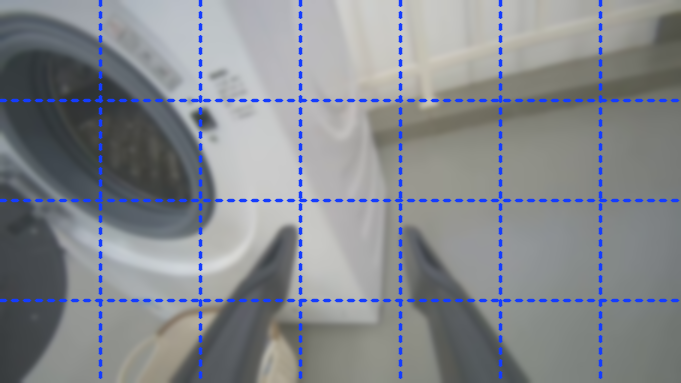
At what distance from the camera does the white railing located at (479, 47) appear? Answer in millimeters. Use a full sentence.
The distance from the camera to the white railing located at (479, 47) is 802 mm.
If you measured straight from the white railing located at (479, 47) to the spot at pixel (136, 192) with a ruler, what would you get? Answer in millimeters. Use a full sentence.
From the white railing located at (479, 47) to the spot at pixel (136, 192) it is 972 mm.
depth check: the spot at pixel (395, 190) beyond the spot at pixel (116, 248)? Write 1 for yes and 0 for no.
1
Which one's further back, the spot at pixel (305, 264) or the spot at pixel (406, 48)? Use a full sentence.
Comparing the spot at pixel (305, 264) with the spot at pixel (406, 48), the object at greater depth is the spot at pixel (406, 48).
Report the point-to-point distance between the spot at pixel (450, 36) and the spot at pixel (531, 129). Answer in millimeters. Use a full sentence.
distance from the spot at pixel (450, 36) to the spot at pixel (531, 129) is roughly 379 mm
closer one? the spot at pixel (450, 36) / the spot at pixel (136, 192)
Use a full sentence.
Comparing the spot at pixel (450, 36) with the spot at pixel (136, 192), the nearer to the camera is the spot at pixel (136, 192).
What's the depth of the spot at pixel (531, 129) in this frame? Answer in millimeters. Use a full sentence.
The camera is separated from the spot at pixel (531, 129) by 752 mm.
